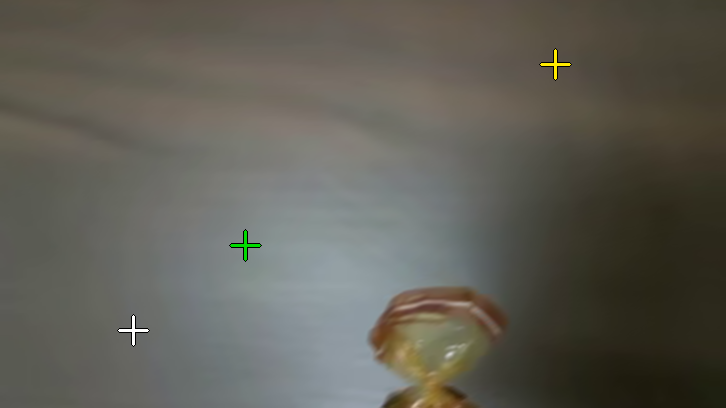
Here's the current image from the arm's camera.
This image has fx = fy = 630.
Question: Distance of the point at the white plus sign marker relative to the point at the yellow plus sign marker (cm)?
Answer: 15 centimetres

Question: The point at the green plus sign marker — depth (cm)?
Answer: 20 centimetres

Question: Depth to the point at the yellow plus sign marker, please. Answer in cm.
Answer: 18 centimetres

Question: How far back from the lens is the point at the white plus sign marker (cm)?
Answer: 21 centimetres

